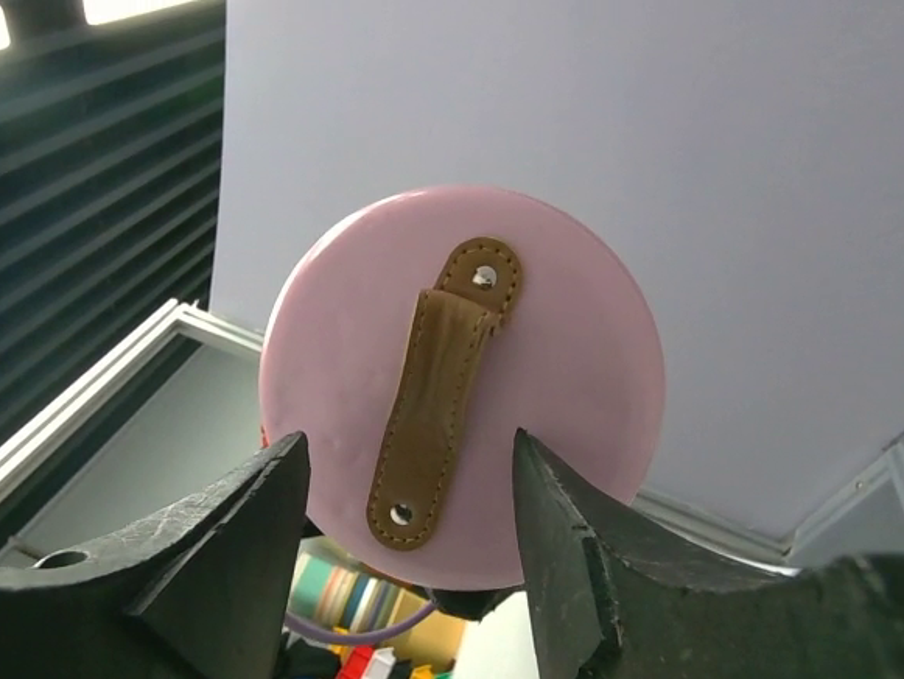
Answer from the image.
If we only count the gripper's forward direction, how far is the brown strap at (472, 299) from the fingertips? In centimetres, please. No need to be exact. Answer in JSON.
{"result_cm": 2}
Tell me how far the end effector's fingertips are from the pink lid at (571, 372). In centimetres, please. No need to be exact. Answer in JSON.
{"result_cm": 4}
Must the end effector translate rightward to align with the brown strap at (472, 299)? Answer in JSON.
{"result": true}
